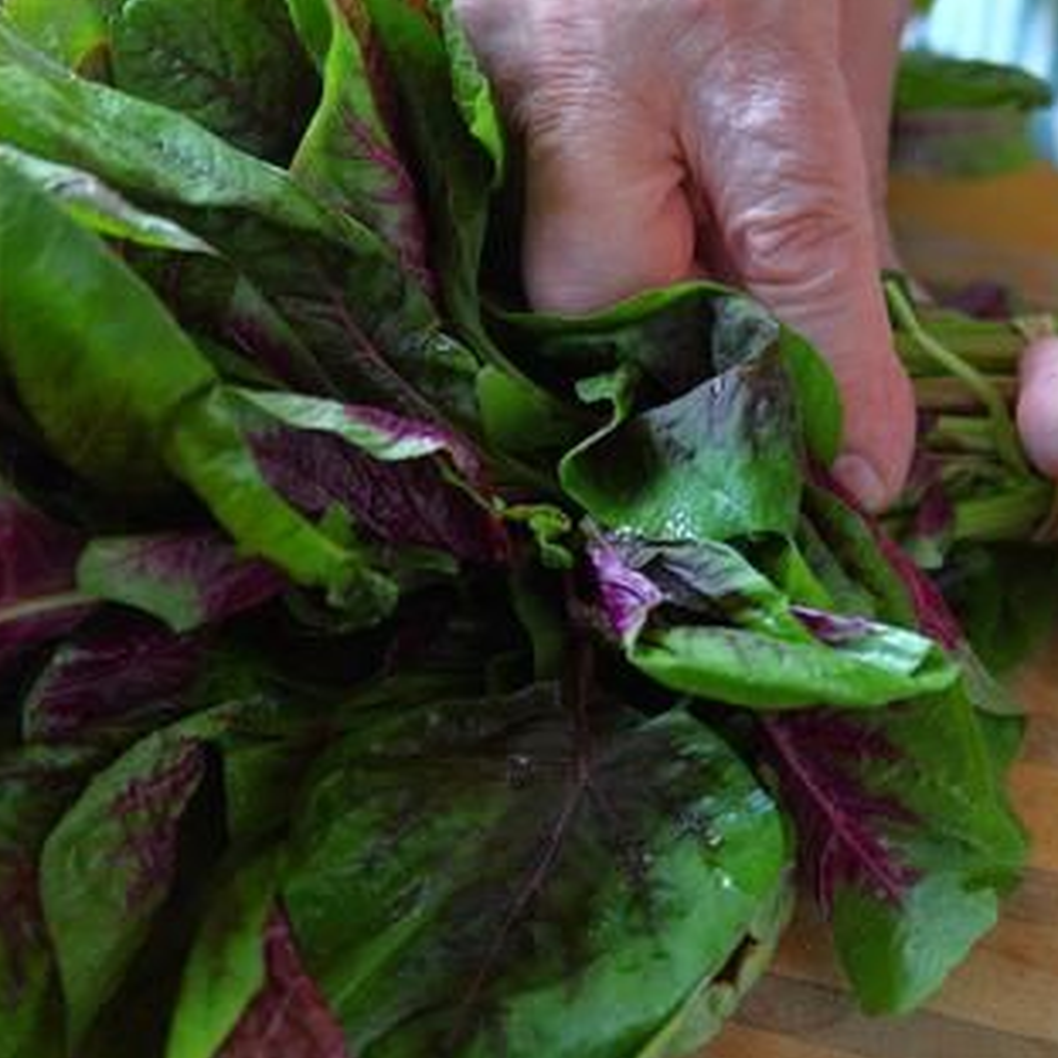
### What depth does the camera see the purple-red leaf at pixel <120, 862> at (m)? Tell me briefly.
The distance from the camera to the purple-red leaf at pixel <120, 862> is 0.522 m.

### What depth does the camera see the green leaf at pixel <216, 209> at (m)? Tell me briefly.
The distance from the camera to the green leaf at pixel <216, 209> is 0.542 m.

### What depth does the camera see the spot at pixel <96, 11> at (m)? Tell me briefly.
The distance from the camera to the spot at pixel <96, 11> is 0.571 m.

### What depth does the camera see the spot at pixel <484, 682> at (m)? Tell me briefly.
The distance from the camera to the spot at pixel <484, 682> is 0.581 m.

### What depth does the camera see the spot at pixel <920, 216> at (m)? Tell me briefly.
The distance from the camera to the spot at pixel <920, 216> is 0.807 m.

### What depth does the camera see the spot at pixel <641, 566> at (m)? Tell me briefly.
The distance from the camera to the spot at pixel <641, 566> is 0.559 m.

